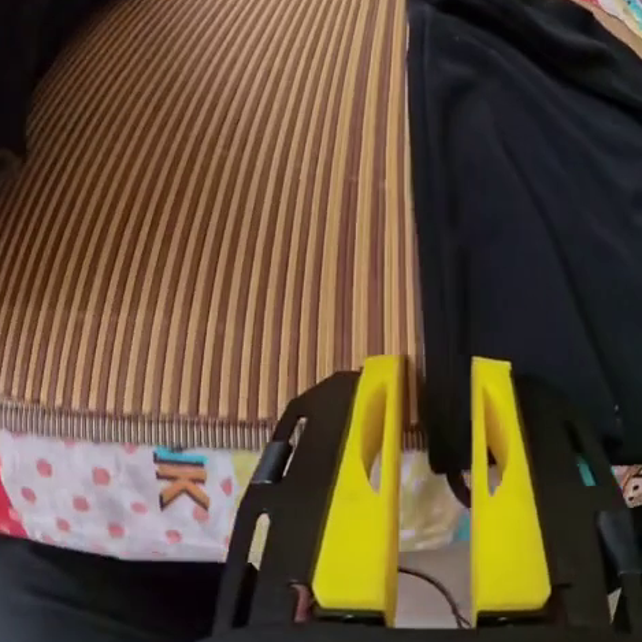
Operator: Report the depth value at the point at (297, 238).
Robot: 23.4 centimetres
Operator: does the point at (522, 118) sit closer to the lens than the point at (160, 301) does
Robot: No
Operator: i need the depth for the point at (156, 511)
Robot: 19.2 centimetres
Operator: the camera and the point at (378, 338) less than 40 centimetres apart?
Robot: Yes
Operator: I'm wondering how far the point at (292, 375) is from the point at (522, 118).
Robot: 30.1 centimetres
